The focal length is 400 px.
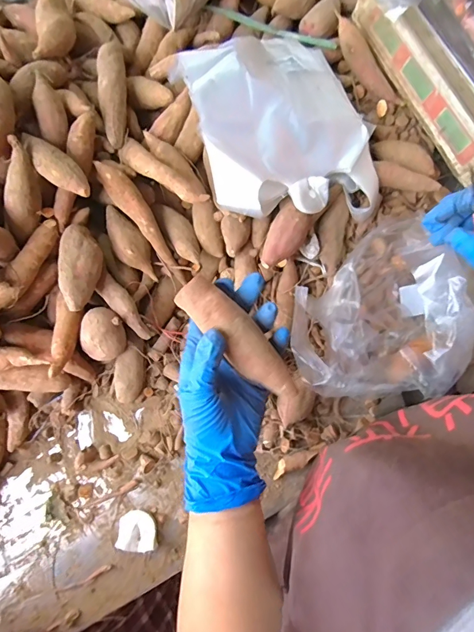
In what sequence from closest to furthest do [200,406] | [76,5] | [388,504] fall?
1. [388,504]
2. [200,406]
3. [76,5]

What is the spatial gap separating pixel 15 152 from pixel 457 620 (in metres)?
0.494

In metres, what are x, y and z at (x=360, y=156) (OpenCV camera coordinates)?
(0.153, -0.198, 0.493)

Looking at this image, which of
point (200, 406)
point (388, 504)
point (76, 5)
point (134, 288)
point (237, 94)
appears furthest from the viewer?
point (76, 5)

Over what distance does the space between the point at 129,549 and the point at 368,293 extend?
41.5cm

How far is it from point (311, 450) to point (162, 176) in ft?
1.180

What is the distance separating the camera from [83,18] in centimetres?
52.0

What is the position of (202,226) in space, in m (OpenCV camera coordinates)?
(-0.041, -0.108, 0.479)

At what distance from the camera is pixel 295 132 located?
1.504 feet

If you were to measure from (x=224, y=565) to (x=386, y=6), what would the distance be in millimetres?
635

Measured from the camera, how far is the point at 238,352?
318 millimetres

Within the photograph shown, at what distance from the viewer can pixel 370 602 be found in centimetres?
19.4

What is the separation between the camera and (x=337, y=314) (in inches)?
16.33

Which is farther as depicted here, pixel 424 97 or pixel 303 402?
pixel 424 97

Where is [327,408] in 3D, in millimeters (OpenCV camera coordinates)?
(111, 114, 486)

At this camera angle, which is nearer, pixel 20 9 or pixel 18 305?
pixel 18 305

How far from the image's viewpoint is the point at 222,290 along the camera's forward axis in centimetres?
33.7

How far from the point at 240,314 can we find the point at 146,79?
365mm

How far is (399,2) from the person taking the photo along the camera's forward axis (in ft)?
1.586

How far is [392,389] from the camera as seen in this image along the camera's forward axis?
17.08 inches

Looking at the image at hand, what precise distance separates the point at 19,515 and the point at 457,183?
707mm

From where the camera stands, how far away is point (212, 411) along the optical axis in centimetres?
31.2

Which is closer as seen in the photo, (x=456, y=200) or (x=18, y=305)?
(x=456, y=200)
